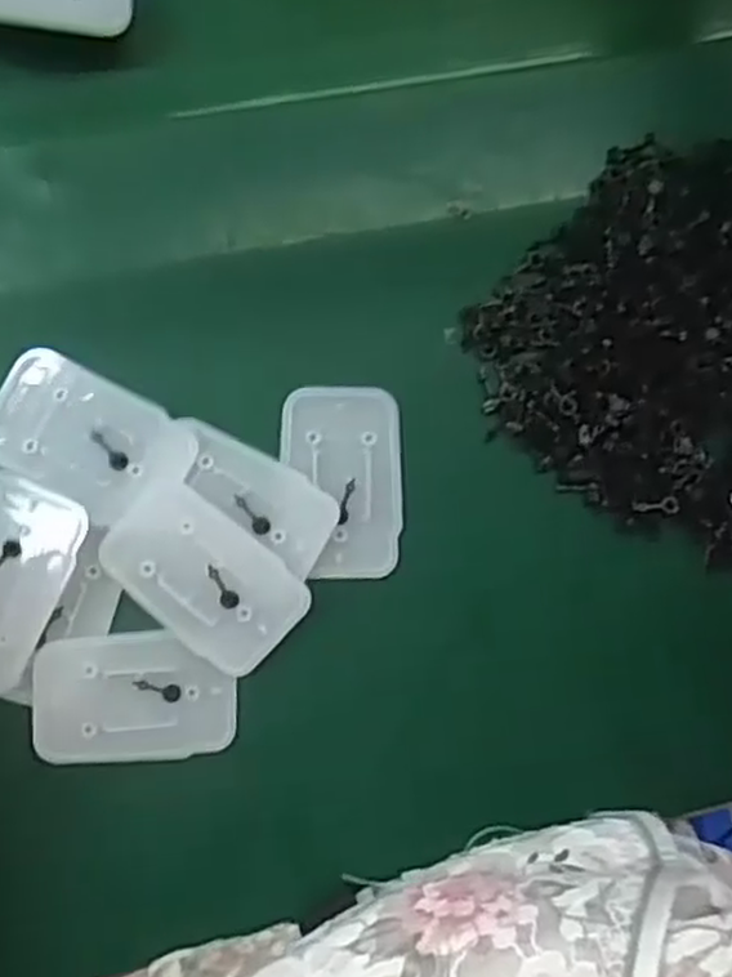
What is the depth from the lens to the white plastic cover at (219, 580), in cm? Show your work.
Edges: (127, 511), (281, 643)
Physical size across the line of sight: about 7.1 cm
Size in pixels = sqrt((281 - 127)^2 + (643 - 511)^2) = 203 px
Focal length: about 920 px
Depth = focal length * physical size / size in pixels = 920 * 7.1 / 203 = 32.2 cm
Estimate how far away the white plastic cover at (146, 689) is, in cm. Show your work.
Edges: (30, 700), (237, 693)
Physical size across the line of sight: about 7.4 cm
Size in pixels = sqrt((237 - 30)^2 + (700 - 693)^2) = 207 px
Depth = focal length * physical size / size in pixels = 920 * 7.4 / 207 = 32.9 cm
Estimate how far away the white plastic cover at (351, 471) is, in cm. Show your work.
Edges: (342, 387), (341, 580)
Physical size across the line of sight: about 7.1 cm
Size in pixels = sqrt((342 - 341)^2 + (580 - 387)^2) = 193 px
Depth = focal length * physical size / size in pixels = 920 * 7.1 / 193 = 33.8 cm
